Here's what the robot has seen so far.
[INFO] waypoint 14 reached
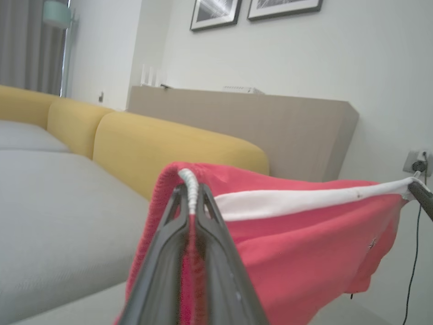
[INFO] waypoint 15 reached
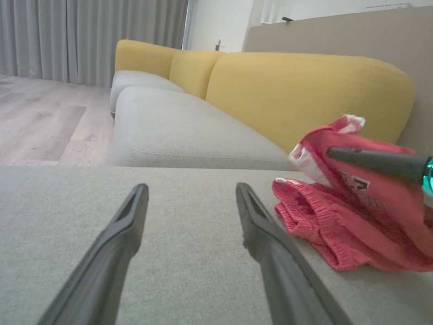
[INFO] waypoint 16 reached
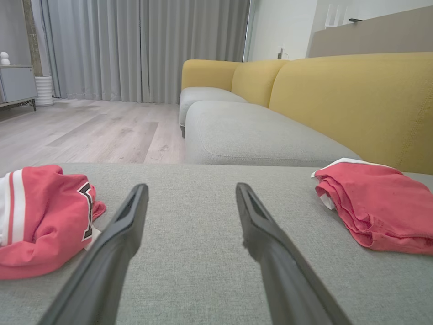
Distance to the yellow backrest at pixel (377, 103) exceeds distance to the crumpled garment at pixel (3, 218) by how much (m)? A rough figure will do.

Approximately 0.62 m.

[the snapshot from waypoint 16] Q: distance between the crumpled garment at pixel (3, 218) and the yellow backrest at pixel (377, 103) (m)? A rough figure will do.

It's about 1.00 m.

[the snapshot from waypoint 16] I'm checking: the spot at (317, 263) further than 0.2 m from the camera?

Yep

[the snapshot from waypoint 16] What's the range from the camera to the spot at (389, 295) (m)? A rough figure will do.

Depth: 0.22 m.

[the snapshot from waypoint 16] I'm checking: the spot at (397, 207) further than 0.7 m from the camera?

Nope

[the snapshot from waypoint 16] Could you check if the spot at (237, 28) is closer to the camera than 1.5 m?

Nope

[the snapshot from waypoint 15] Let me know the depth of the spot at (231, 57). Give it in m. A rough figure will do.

Roughly 1.40 m from the viewpoint.

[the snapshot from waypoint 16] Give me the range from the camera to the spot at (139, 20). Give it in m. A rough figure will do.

3.18 m from the camera.

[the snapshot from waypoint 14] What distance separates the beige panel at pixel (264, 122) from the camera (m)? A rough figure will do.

Roughly 1.03 m from the viewpoint.

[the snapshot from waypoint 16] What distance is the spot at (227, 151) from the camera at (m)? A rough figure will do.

The camera is 0.69 m from the spot at (227, 151).

